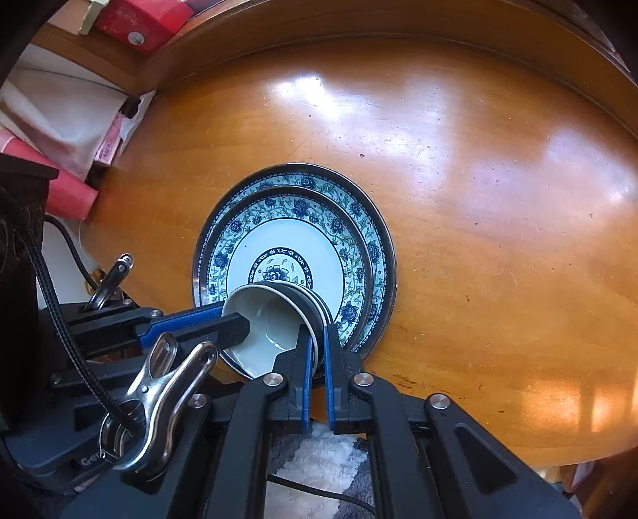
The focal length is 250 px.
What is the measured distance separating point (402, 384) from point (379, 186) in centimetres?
15.4

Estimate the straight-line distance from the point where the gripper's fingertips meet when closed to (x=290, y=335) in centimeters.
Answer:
2.3

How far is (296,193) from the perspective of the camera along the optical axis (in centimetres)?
17.9

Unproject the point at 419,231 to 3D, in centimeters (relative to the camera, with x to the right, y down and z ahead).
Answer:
(7.4, -2.6, 17.0)

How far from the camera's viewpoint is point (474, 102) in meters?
0.157

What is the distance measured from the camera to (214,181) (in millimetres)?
249

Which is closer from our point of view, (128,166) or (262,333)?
(262,333)

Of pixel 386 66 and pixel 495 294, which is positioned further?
pixel 386 66

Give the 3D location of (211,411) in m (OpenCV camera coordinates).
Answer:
(-0.035, 0.047, 0.065)

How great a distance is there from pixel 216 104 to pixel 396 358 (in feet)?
1.236

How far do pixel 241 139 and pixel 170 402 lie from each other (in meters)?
0.264

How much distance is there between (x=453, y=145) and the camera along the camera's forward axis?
0.539 ft

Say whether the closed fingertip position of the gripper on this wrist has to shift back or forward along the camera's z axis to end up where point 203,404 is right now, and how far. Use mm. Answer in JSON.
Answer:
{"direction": "back", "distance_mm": 64}

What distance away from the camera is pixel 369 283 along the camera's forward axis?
155 millimetres

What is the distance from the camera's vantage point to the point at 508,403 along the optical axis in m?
0.129

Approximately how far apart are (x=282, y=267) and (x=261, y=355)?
0.231ft

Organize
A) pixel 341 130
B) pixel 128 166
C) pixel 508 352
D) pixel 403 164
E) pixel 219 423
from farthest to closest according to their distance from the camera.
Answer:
pixel 128 166
pixel 341 130
pixel 403 164
pixel 508 352
pixel 219 423

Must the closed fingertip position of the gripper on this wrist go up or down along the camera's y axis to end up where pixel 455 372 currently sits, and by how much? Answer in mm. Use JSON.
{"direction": "down", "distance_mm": 42}

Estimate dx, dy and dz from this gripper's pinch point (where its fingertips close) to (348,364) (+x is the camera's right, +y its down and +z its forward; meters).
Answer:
(0.010, 0.002, -0.038)

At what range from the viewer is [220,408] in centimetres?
6.7

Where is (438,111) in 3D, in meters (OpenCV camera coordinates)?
(0.107, -0.139, 0.170)

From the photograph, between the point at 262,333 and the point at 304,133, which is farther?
the point at 304,133

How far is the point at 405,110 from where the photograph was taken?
18.1cm

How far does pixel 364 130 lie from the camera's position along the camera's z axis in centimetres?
19.3

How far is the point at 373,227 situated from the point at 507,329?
127 millimetres

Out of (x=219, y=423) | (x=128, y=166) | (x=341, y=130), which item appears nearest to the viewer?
(x=219, y=423)

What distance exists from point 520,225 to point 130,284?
0.482 metres
